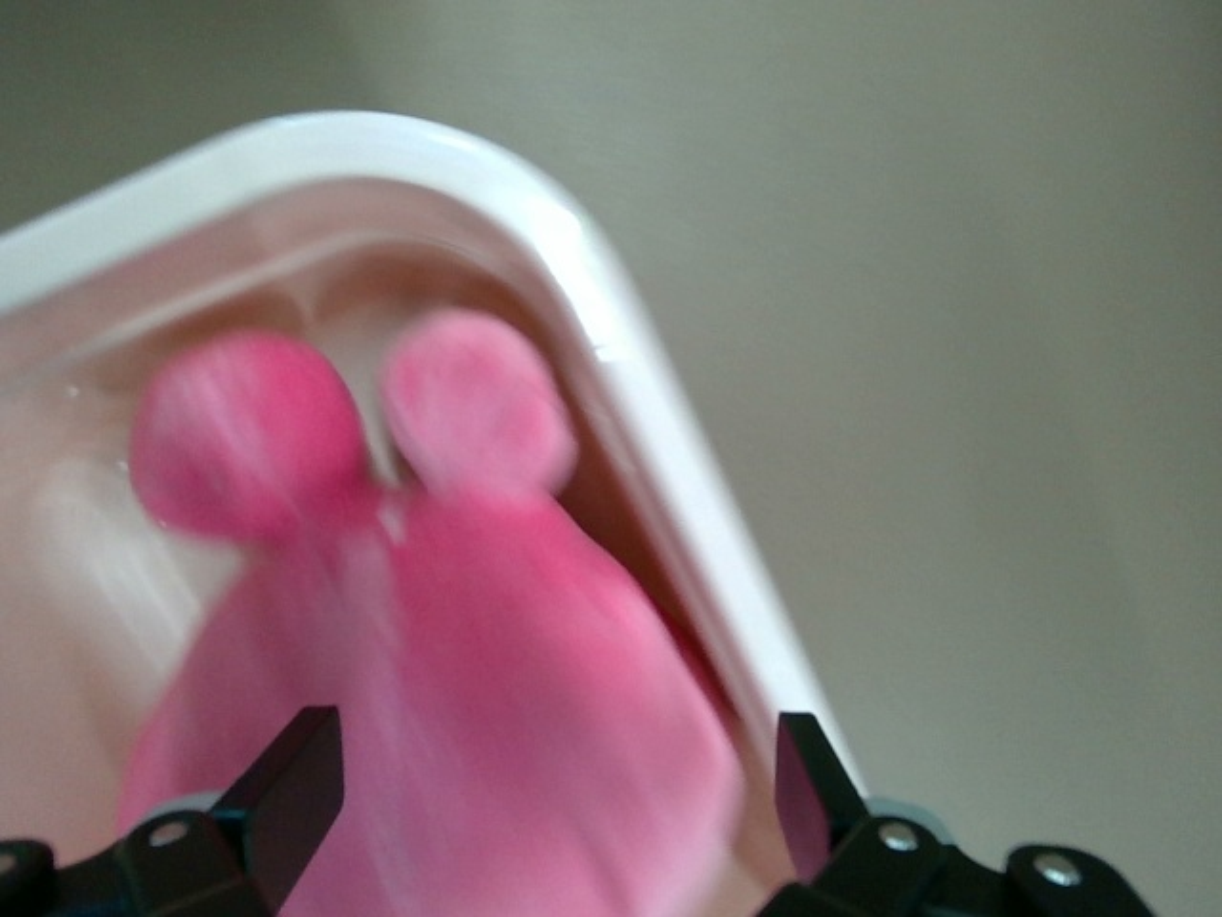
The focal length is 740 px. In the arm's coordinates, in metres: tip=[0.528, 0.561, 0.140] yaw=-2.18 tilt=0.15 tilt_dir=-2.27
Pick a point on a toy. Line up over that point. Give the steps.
Toy: at (541, 765)
Where the gripper would land: (554, 669)
Offset right in the image ≈ -0.005 m
Offset up in the image ≈ -0.023 m
Image right, in the arm's axes = (cos(yaw), sin(yaw)) = (cos(-2.18), sin(-2.18)) = (-0.572, -0.820)
Image up, in the arm's axes = (-sin(yaw), cos(yaw)) = (0.820, -0.572)
Move = offset right × image right + offset up × image up = -0.005 × (-0.572, -0.820) + (-0.023) × (0.820, -0.572) = (-0.016, 0.017) m
New position = tip + move = (0.528, 0.561) + (-0.016, 0.017) = (0.512, 0.578) m
Length of the move = √((-0.016)² + 0.017²) = 0.023 m
Lined up before moving (within 0.02 m)? 0.023 ≥ 0.02, so no
